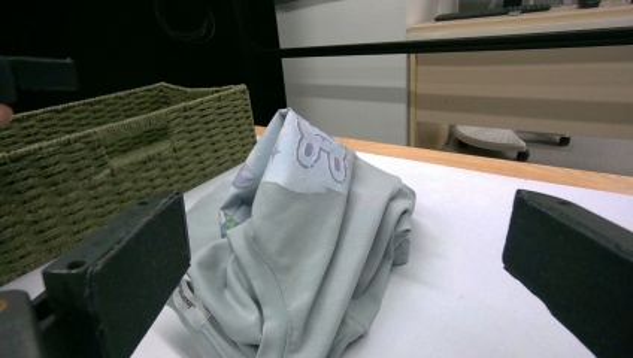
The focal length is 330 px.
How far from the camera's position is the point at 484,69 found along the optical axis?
1.241 metres

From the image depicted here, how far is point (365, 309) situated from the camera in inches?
9.55

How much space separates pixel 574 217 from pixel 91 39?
153.0 cm

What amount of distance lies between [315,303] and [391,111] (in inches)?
56.37

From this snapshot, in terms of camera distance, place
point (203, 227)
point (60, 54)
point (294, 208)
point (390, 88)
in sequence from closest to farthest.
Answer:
point (294, 208) → point (203, 227) → point (60, 54) → point (390, 88)

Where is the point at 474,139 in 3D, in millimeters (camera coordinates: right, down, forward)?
(862, -214, 1765)

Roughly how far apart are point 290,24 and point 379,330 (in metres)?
1.659

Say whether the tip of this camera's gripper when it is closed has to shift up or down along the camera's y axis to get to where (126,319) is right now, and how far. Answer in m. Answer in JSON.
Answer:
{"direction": "down", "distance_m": 0.022}

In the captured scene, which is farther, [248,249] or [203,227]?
[203,227]

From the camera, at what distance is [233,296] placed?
8.41 inches

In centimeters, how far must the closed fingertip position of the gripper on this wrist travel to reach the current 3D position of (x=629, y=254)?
7.2

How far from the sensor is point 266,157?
266 mm

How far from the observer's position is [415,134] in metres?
1.551

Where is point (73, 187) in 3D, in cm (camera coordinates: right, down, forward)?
(-26.6, 0.9, 35.4)

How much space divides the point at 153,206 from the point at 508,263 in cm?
9.6

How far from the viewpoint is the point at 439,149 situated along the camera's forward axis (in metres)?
1.903

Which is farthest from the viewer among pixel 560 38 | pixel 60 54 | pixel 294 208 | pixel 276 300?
pixel 60 54

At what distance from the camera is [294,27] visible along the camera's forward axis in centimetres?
161.6

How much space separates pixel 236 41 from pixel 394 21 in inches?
27.48

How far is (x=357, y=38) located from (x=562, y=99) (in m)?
0.828

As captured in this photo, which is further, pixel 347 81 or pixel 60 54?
pixel 347 81

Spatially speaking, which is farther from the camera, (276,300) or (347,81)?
(347,81)

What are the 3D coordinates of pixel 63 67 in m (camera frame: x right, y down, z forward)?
(-0.194, -0.085, 0.248)

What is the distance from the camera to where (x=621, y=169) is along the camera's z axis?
1482 mm

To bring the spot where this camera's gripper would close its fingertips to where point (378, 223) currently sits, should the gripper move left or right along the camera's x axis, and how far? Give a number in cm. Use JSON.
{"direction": "right", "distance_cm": 3.8}

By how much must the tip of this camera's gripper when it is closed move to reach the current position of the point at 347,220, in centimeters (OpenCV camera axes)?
(1.5, 2.5, 13.3)

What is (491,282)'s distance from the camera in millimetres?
252
